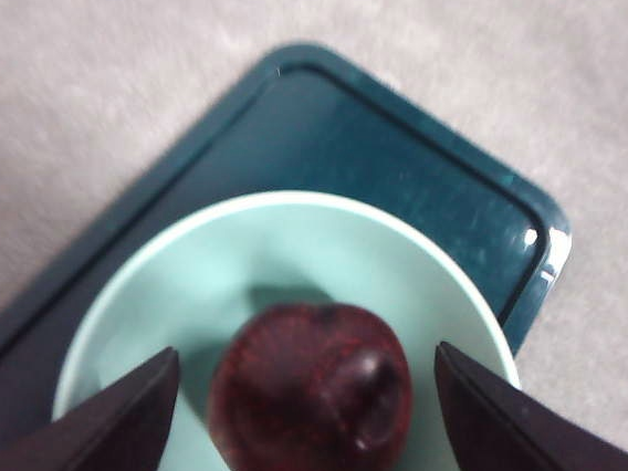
is the spot at 598,104 behind the spot at 422,208 depth-wise
Yes or no?
Yes.
Let me know the depth of the spot at 60,337. Write numbers in words.
Eighteen centimetres.
Find the depth of the spot at 588,417. Write numbers in words.
Twenty centimetres.
What's the distance from my viewpoint to the spot at 7,40? Write numbers in words.
Twenty-three centimetres.
